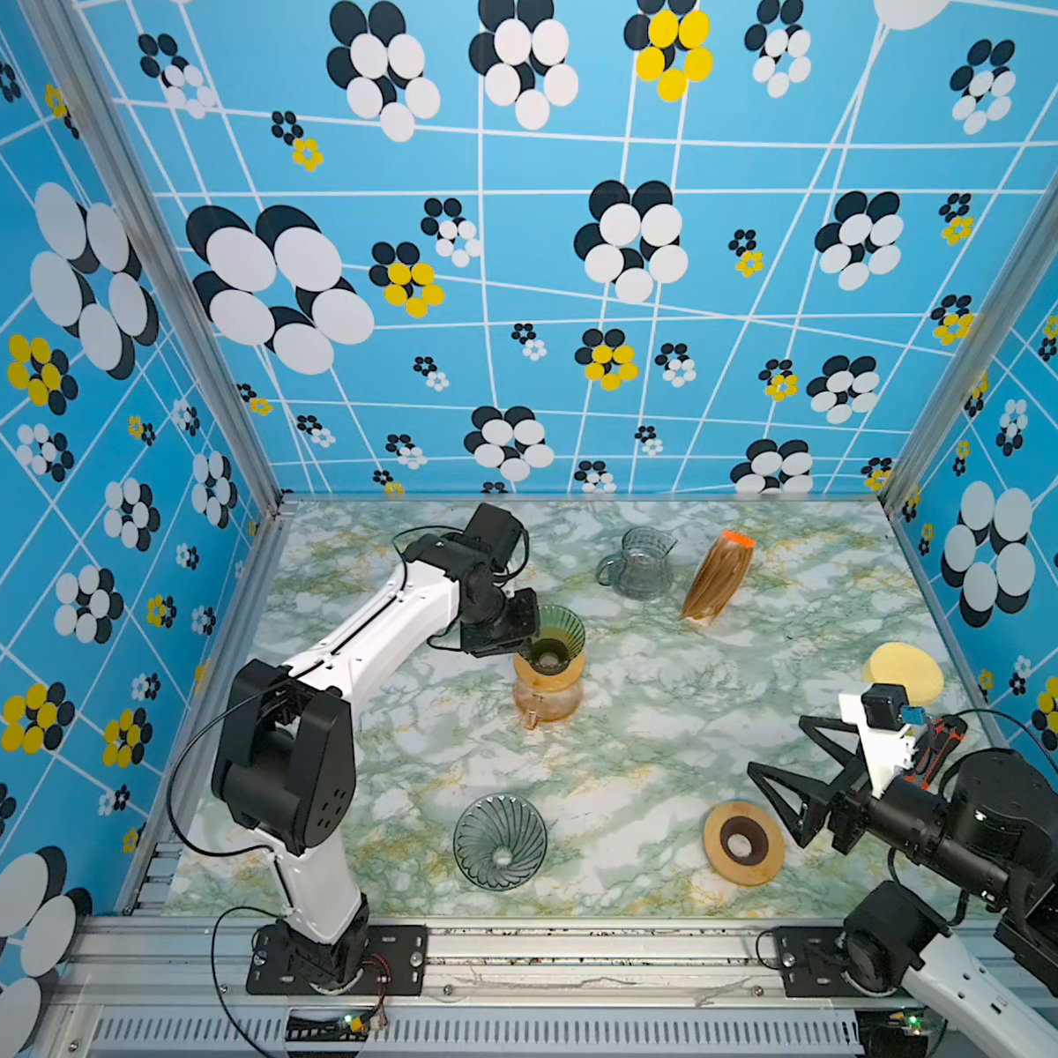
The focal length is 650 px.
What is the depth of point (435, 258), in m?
0.922
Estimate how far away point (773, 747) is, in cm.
91.9
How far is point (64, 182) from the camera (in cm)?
74.0
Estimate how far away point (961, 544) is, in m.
1.067
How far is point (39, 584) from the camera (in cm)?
72.2
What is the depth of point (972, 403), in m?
1.044
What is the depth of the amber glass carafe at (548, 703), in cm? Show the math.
Edge pixels: (515, 703), (581, 703)
Actual span: about 9.8 cm
Span in the image = 581 - 515 = 66 px
Distance = focal length * actual span / span in the image = 650 * 9.8 / 66 = 96.5 cm
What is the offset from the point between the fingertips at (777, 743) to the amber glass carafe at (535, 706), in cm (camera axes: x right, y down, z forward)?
-24.4, 3.6, 31.2
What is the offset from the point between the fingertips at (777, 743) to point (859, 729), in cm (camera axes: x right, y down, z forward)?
3.5, -4.0, -9.6
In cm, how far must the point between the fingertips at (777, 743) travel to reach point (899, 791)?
11.8
